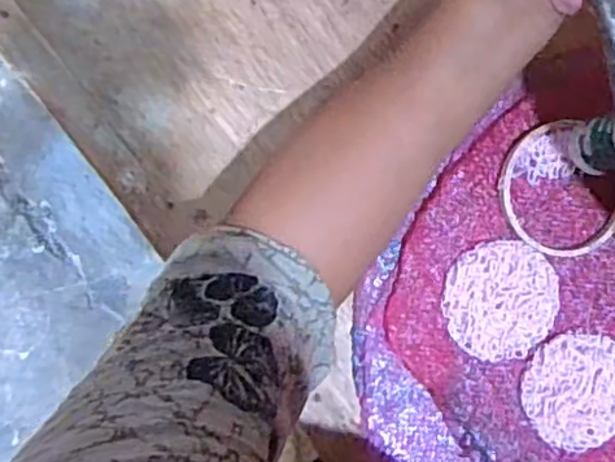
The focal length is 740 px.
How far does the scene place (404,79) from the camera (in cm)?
38.8

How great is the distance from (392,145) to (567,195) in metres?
0.154

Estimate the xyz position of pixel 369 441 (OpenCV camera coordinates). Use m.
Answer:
(0.041, 0.134, 0.473)

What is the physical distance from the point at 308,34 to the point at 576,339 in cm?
26.4

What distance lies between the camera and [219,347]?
1.026ft

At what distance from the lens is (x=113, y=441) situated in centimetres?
26.1

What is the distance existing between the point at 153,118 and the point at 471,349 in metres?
0.248

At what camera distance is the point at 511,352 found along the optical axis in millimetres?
469

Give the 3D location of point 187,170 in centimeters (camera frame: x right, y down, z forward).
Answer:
(-7.3, -3.8, 47.8)

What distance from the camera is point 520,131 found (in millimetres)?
467

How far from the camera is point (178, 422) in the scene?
0.270 metres

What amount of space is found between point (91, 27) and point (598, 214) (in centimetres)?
34.5

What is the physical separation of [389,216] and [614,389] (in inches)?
8.15

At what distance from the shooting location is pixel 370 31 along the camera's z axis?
18.70 inches

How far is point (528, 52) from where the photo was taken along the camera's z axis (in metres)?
0.392

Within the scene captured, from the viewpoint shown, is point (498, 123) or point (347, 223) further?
point (498, 123)

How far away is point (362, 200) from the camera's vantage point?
0.389m

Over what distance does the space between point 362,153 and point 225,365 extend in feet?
0.455

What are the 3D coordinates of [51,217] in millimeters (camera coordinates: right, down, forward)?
(-460, -26, 1429)
